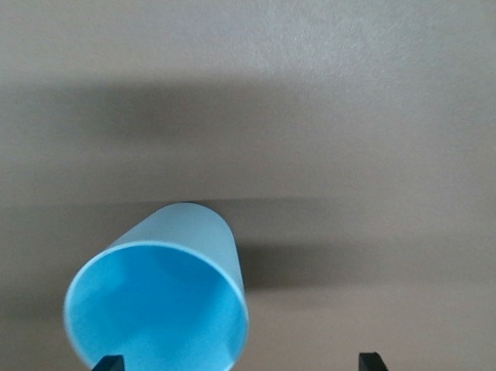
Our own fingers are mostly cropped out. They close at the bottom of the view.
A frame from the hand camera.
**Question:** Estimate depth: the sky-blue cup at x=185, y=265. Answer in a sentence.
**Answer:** Looking through the camera, the sky-blue cup at x=185, y=265 is about 0.240 metres away.

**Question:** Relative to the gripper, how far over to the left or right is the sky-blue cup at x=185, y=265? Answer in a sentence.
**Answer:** To be in line with the sky-blue cup at x=185, y=265, the fingertips should slide 0.039 metres left.

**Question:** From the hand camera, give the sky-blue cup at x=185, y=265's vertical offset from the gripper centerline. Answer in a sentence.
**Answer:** To bring the jaws onto the sky-blue cup at x=185, y=265 vertically in the wrist view, the gripper should travel 0.020 metres up.

